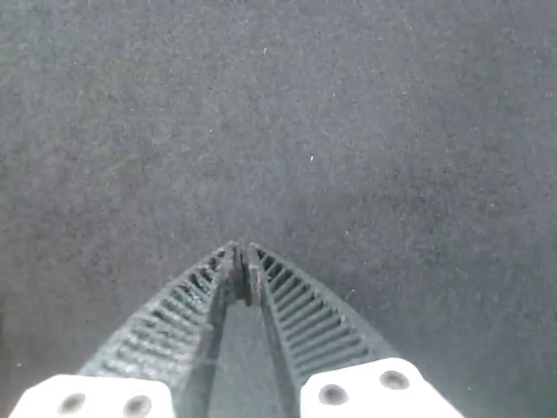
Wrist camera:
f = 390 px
[request] distance from camera to pixel column 272, row 76? I need it in metres. Digits only.
[reply] 0.156
[request] From this vantage point, how far off is pixel column 491, row 151? I need it in metres. Digits only.
[reply] 0.149
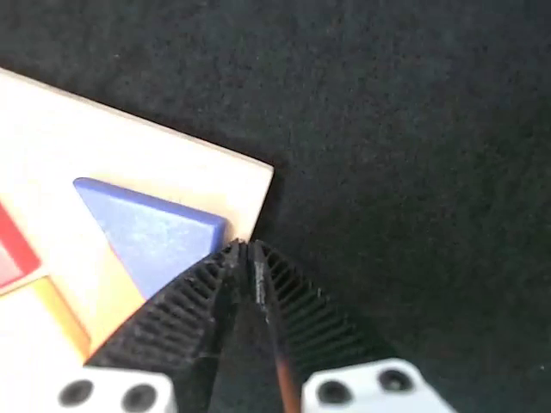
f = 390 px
[request] distance from camera to pixel column 48, row 26? I need it in metres. Digits only.
[reply] 0.114
[request] From this vantage point, how far off is pixel column 420, row 187? I need it in metres. Digits only.
[reply] 0.126
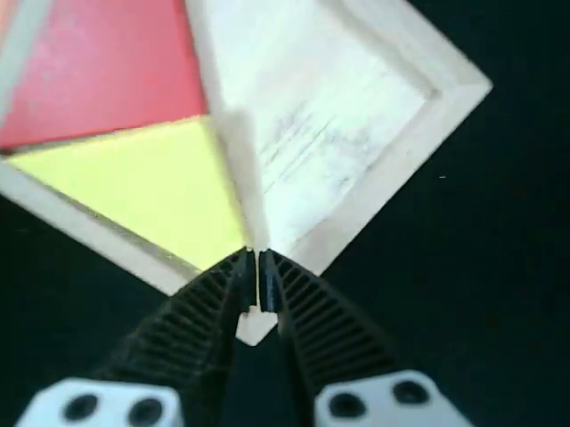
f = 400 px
[request] distance from camera to pixel column 169, row 197? I need it in metres. Digits only.
[reply] 0.138
[request] From this vantage point, how far off is pixel column 514, row 161? I need it in metres. Digits only.
[reply] 0.136
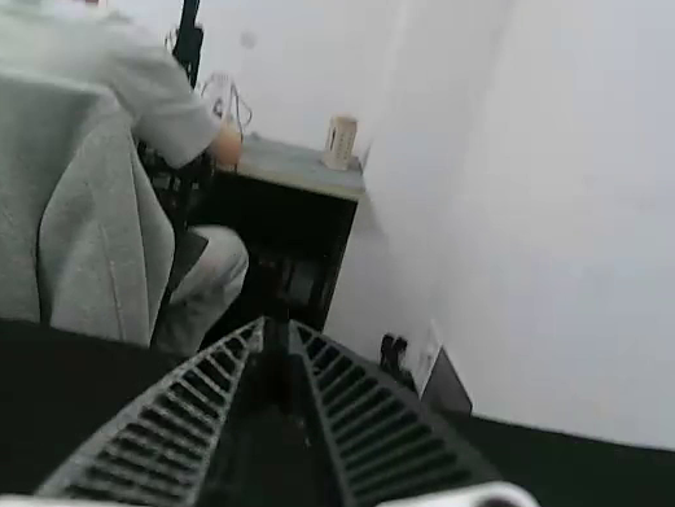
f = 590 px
[request] distance from camera to pixel column 406, row 51? I need it in metres. Digits only.
[reply] 2.376
[request] From this vantage point, how far off is pixel column 553, row 145? I need it in metres. Digits only.
[reply] 1.334
